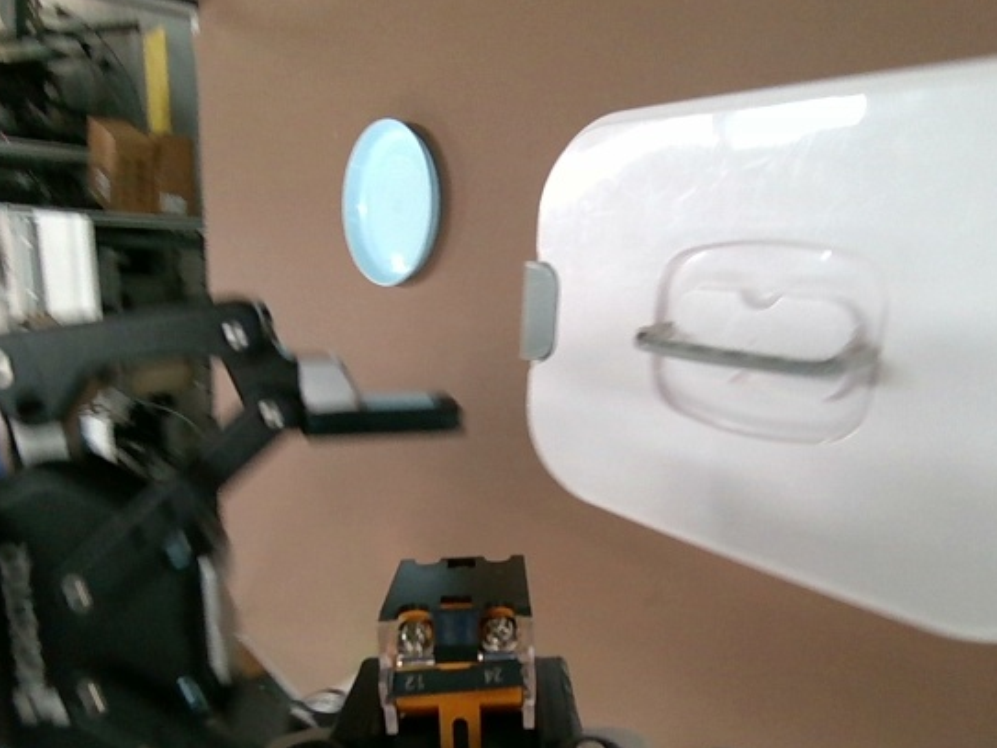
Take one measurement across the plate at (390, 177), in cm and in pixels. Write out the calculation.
True size ≈ 18.6 cm
Edges: (391, 120), (391, 285)
Apparent size = 285 - 120 = 165 px
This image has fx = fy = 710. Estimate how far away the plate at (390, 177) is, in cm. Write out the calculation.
Depth = focal length * true size / apparent size = 710 * 18.6 / 165 = 80.0 cm
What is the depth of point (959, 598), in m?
0.31
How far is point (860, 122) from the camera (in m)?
0.31
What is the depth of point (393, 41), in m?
0.81
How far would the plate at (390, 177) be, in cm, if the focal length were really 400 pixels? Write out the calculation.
Depth = focal length * true size / apparent size = 400 * 18.6 / 165 = 45.1 cm
